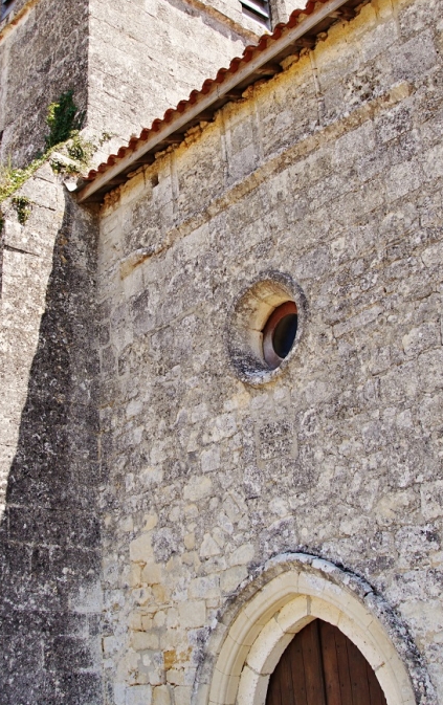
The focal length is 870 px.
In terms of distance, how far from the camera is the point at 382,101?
5095 millimetres

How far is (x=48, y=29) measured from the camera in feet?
29.1

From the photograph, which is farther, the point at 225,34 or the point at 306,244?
the point at 225,34

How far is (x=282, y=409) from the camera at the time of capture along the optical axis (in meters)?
5.26

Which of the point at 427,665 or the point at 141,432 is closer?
the point at 427,665

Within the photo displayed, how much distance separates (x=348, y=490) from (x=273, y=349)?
1.29 meters

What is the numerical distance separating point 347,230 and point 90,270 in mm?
2724

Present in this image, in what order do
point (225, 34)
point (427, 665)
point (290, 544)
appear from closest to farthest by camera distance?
point (427, 665) → point (290, 544) → point (225, 34)

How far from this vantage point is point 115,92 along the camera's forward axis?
26.6 feet

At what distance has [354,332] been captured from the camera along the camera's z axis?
4.92 m

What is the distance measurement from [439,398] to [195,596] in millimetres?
2119

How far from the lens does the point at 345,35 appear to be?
547 centimetres

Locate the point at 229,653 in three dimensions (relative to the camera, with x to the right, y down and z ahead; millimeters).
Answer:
(47, 1773, 5269)

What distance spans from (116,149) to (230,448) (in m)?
3.47

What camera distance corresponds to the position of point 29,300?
21.6ft

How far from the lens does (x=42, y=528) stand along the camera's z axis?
612 cm

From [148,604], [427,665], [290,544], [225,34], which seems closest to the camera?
[427,665]

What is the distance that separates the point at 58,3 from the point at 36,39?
0.45 meters

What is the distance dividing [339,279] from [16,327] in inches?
101

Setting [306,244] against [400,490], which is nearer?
[400,490]

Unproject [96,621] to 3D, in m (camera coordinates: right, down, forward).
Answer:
(-0.88, 1.90, 6.25)

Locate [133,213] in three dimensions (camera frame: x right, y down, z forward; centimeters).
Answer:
(-71, -112, 694)

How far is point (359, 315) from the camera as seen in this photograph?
16.1ft
